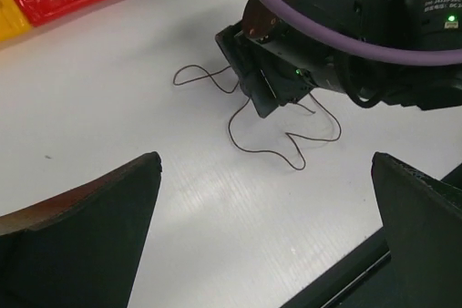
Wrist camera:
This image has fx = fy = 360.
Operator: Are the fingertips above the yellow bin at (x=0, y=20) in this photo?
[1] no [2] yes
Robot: [1]
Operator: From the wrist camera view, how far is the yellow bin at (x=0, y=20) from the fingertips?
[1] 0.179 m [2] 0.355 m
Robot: [2]
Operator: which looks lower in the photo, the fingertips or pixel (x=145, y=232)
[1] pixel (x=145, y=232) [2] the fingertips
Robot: [1]
